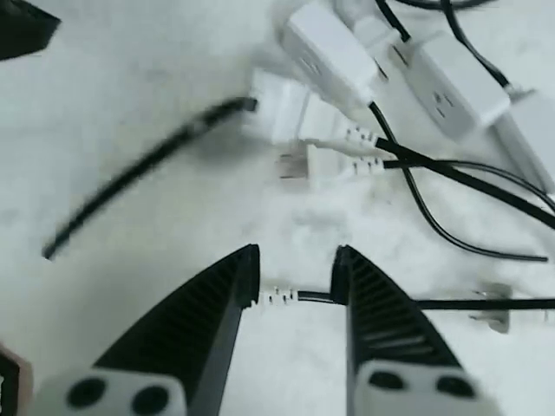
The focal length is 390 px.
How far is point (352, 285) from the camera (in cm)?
11.3
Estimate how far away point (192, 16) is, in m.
0.23
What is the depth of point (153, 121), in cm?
22.3
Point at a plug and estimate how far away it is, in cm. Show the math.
Pixel: (461, 97)
Edges: (414, 45), (487, 126)
Size in pixels = sqrt((487 - 414)**2 + (126 - 45)**2) = 109 px
Physical size ~ 5.3 cm
Depth = focal length * physical size / size in pixels = 390 * 5.3 / 109 = 19.0 cm
